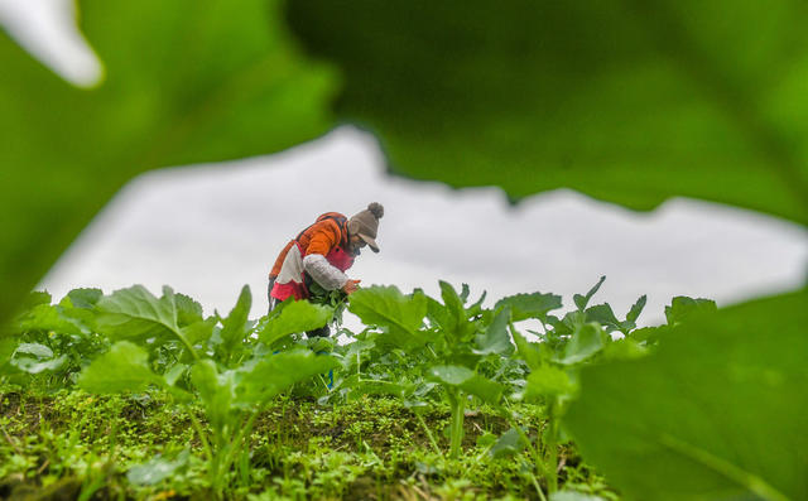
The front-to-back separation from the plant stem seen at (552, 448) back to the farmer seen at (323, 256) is 186.1 cm.
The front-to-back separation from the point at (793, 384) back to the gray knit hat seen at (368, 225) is 293.0 cm.
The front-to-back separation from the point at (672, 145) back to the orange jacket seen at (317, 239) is 233.5 cm.
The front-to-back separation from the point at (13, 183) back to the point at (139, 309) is 51.1 cm.
